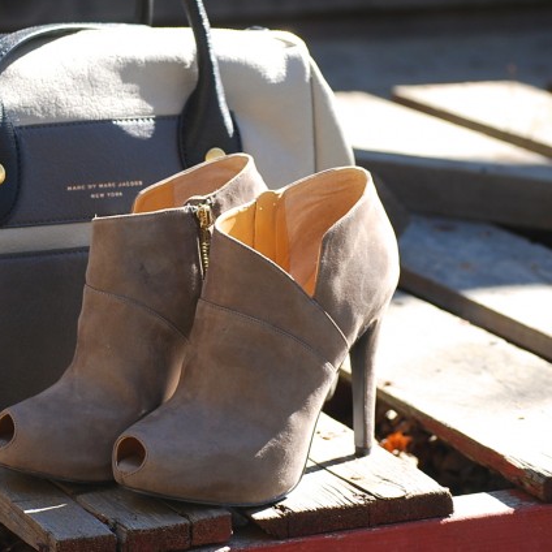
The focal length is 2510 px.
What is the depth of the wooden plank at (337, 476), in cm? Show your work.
Edges: (247, 513), (451, 513)
Actual size ≈ 12.2 cm
Size in pixels = 451 - 247 = 204 px
Depth = focal length · actual size / size in pixels = 2510 · 12.2 / 204 = 150.1 cm
